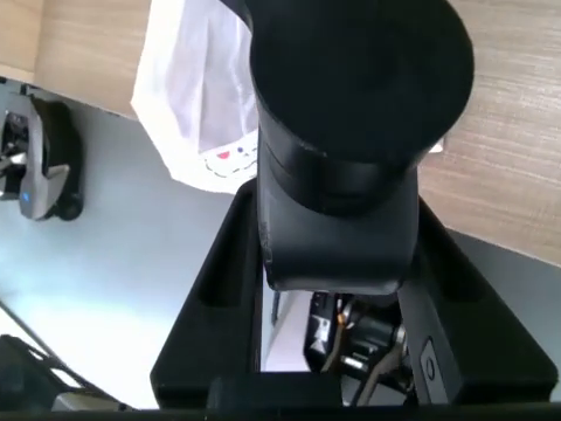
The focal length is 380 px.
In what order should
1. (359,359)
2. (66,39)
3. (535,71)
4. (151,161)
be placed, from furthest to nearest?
1. (151,161)
2. (359,359)
3. (66,39)
4. (535,71)

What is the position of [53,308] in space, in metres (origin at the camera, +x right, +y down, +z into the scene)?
(-1.156, 0.498, 1.968)

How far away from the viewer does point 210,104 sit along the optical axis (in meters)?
0.477

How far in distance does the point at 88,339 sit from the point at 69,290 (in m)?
0.265

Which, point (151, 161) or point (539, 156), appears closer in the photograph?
point (539, 156)

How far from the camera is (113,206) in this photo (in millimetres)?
1687

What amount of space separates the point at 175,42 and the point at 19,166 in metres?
1.632

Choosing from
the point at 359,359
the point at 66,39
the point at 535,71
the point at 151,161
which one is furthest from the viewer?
the point at 151,161

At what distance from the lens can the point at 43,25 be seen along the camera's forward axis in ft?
2.401

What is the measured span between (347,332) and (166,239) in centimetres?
84.8

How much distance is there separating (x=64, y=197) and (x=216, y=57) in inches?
62.91

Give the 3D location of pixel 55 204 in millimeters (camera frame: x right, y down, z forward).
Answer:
(-1012, -29, 1741)

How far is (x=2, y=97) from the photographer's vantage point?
209.8 cm

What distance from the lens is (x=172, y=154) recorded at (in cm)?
44.5

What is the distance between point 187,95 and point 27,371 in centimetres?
42.1

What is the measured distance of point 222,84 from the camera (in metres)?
0.467

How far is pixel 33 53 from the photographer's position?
74.9 cm

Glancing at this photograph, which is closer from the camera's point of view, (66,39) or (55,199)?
(66,39)

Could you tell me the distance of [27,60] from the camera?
74.6 centimetres

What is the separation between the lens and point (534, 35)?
0.310 m

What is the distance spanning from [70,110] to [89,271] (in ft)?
2.572

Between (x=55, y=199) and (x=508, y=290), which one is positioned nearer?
(x=508, y=290)

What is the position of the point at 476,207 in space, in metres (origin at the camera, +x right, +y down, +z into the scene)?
(0.178, -0.003, 0.341)
